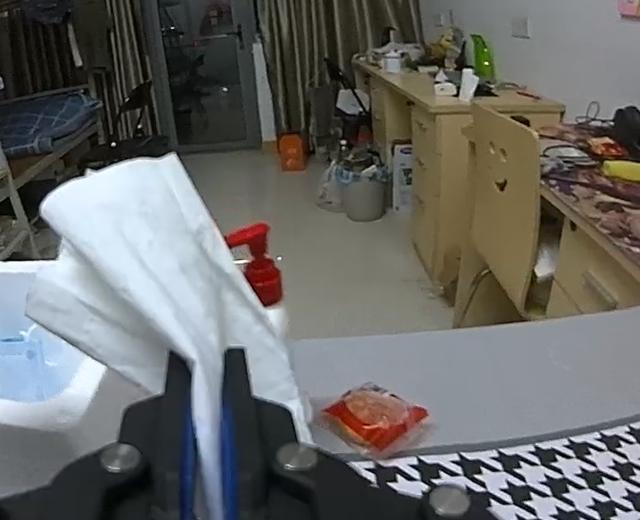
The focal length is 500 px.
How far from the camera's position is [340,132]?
3.201 meters

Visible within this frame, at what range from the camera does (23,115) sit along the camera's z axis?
2890 mm

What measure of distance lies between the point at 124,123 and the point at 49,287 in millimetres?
3200

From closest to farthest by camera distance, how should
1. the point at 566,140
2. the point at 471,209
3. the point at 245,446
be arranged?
the point at 245,446, the point at 566,140, the point at 471,209

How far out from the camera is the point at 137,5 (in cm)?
320.0

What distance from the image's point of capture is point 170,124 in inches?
149.13

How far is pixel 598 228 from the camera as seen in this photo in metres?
0.751

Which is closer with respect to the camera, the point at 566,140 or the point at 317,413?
the point at 317,413

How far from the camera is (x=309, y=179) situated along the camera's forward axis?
3229 mm

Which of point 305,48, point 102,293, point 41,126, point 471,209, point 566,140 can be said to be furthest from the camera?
point 305,48

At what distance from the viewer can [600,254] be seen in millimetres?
785

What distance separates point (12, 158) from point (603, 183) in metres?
3.009

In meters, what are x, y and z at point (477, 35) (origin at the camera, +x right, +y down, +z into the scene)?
(0.862, -1.107, 2.274)

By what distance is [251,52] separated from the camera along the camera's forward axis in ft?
11.747

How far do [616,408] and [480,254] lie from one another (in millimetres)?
983

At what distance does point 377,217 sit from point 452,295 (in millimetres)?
805

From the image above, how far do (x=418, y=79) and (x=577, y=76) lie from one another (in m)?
0.881

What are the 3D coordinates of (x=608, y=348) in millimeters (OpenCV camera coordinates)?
(330, 100, 484)

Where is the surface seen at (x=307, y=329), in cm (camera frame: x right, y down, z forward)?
(-4.2, 25.1, 180.3)

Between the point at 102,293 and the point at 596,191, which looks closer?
the point at 102,293

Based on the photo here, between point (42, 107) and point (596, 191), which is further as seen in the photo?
point (42, 107)

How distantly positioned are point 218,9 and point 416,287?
8.916 feet

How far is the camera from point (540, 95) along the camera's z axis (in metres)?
1.856
